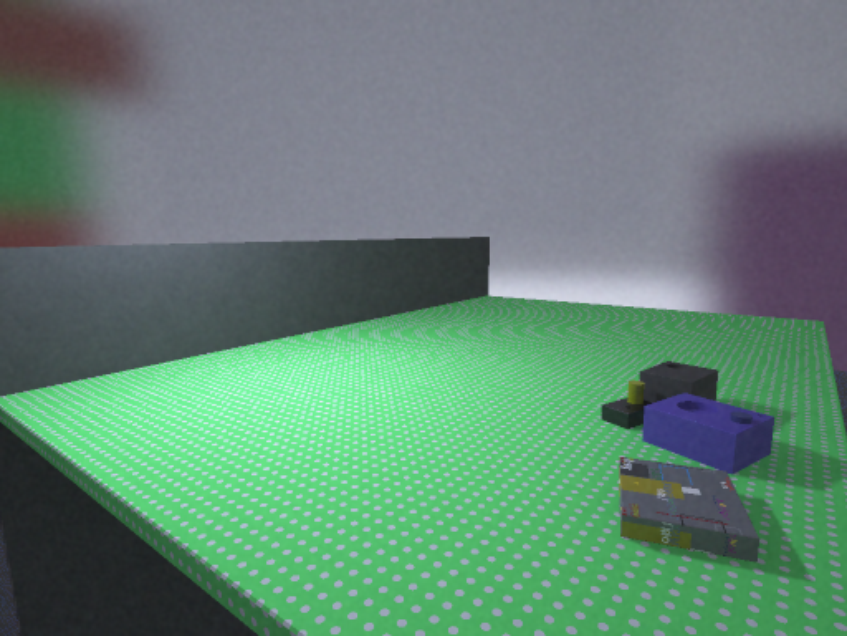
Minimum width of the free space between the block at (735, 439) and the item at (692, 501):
1.7 in
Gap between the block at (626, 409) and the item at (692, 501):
5.5 in
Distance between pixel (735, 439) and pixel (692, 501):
5.2 in
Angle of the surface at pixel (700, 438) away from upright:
0°
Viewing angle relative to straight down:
80°
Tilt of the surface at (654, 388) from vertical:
0°
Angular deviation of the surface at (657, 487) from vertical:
90°
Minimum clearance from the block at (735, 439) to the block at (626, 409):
1.3 in
